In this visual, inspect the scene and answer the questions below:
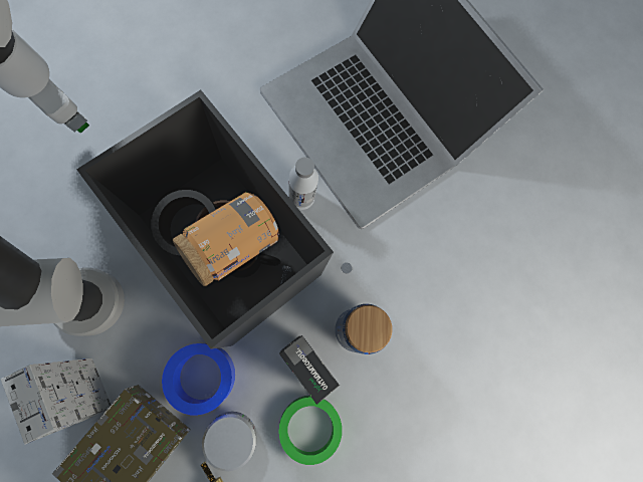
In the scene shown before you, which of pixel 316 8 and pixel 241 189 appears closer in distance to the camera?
pixel 241 189

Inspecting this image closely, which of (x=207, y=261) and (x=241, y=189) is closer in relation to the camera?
(x=207, y=261)

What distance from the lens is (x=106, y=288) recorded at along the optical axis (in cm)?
72.4

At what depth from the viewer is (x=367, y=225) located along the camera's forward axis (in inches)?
31.87

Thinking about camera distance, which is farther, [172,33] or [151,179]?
[172,33]

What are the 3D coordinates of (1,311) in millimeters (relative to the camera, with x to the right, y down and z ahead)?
(-396, 88, 535)

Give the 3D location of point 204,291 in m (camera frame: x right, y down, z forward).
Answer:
(-0.208, 0.090, 0.767)

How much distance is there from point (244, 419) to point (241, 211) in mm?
354

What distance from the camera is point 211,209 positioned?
0.63m

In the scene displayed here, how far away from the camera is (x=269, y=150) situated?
839 millimetres

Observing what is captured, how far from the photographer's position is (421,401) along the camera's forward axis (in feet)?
2.49

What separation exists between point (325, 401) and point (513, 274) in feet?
1.40

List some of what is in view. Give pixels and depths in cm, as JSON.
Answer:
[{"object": "jar", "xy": [364, 329], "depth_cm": 64.7}, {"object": "box", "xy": [125, 442], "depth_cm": 65.0}, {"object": "laptop", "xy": [400, 100], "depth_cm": 87.1}]

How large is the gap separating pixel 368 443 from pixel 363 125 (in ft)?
1.92

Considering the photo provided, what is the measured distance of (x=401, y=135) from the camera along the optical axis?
853mm

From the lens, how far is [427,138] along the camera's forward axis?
85.7 centimetres

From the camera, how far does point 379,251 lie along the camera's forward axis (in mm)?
811

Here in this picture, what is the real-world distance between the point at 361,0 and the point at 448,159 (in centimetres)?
40.1
